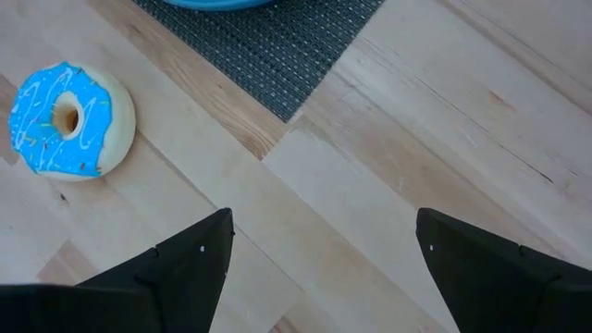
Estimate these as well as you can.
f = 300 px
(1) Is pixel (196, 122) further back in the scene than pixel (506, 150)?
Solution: Yes.
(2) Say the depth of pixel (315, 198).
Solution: 198 millimetres.
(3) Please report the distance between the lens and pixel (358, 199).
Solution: It's 195 millimetres away.
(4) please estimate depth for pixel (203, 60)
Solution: Somewhere near 215 millimetres.
